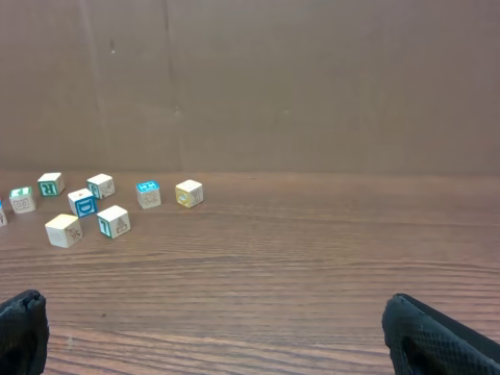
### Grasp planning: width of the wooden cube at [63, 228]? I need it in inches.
1.6 inches

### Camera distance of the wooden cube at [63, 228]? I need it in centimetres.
42.9 centimetres

